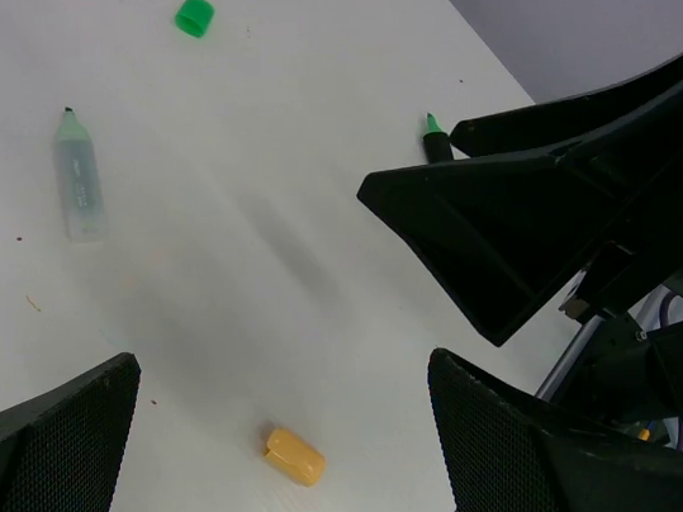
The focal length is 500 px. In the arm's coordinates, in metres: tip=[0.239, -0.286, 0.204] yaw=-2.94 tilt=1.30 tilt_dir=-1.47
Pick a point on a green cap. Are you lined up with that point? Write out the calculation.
Green cap: pixel (194, 18)
Going straight down, the gripper lands at: (176, 440)
Gap right in the picture ≈ -0.018 m, after correcting for the viewing angle (in raw pixels, the point is right of the landing spot)
Gap up in the picture ≈ 0.342 m
Picture right, in the arm's axes = (cos(yaw), sin(yaw)) = (cos(-2.94), sin(-2.94)) = (-0.980, -0.200)
Picture up, in the arm's axes = (-sin(yaw), cos(yaw)) = (0.200, -0.980)
Move = gap right × picture right + gap up × picture up = -0.018 × (-0.980, -0.200) + 0.342 × (0.200, -0.980) = (0.086, -0.332) m
New position = tip + move = (0.239, -0.286) + (0.086, -0.332) = (0.325, -0.618) m
Distance to move = √(0.086² + (-0.332)²) = 0.343 m
Lined up (within 0.02 m)? 0.343 ≥ 0.02, so no
